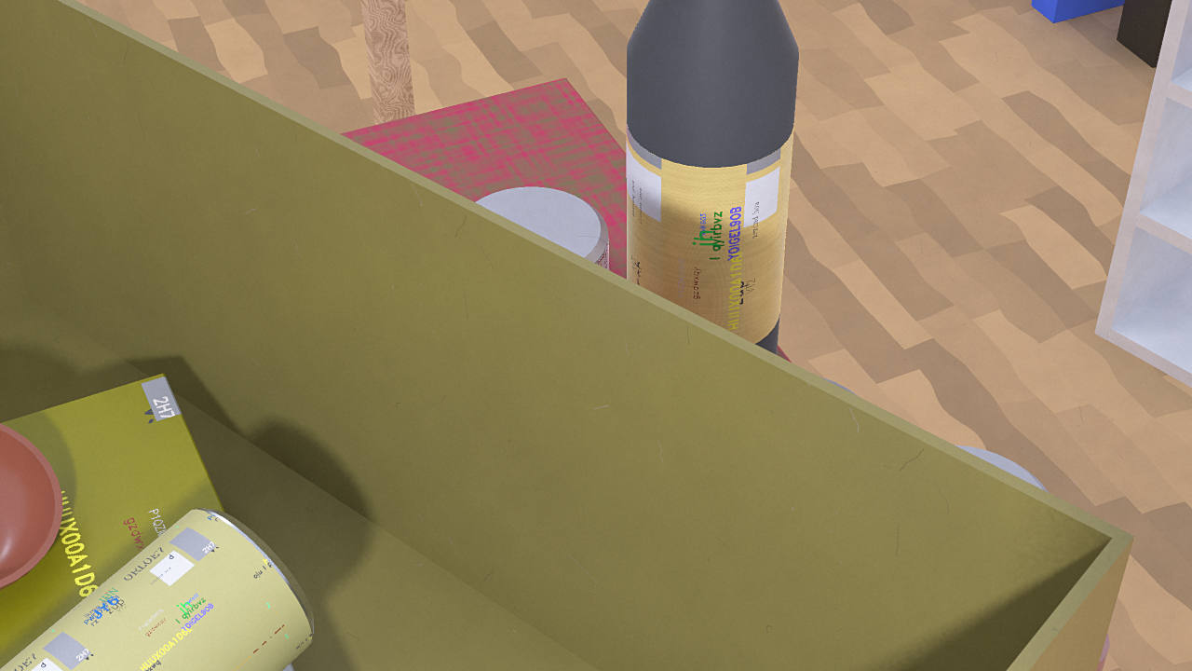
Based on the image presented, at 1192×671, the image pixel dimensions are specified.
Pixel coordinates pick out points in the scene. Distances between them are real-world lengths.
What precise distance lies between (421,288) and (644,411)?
0.110 metres

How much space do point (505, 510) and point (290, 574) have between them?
0.124 metres

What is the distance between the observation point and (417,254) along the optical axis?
65.4 cm

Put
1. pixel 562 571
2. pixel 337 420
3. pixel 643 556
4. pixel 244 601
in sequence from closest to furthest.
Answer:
pixel 244 601 < pixel 643 556 < pixel 562 571 < pixel 337 420

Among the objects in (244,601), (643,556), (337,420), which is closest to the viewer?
(244,601)

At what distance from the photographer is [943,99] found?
7.635 feet

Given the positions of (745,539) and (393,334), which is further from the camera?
(393,334)

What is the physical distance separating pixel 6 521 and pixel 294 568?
129 millimetres

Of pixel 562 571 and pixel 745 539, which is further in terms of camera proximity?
pixel 562 571

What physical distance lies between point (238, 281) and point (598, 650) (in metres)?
0.225

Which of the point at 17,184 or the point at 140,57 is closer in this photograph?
the point at 140,57

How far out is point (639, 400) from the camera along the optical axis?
2.002 ft

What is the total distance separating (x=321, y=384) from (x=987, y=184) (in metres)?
1.561

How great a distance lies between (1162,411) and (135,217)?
1.358m

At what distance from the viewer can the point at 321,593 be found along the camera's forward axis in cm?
76.6

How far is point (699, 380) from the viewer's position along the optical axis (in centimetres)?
58.2

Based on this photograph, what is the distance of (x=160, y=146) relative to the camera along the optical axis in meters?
0.742

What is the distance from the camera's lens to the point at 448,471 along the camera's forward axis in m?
0.726

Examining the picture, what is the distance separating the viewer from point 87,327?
89.5 cm

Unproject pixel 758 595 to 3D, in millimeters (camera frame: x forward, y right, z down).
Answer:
(626, 59, 95)

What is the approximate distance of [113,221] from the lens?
0.810m

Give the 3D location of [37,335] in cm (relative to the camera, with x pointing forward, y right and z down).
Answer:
(90.2, -29.2, 0.0)

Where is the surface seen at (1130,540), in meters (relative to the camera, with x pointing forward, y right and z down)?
(0.494, 0.153, 0.059)
